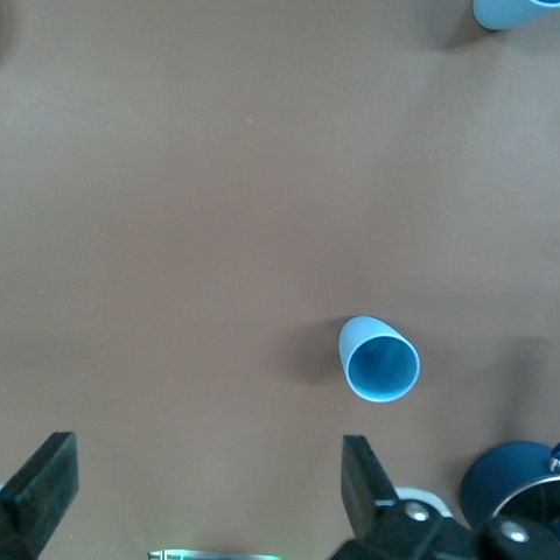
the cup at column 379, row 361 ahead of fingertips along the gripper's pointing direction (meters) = 0.38
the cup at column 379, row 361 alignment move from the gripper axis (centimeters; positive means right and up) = [+18, -8]
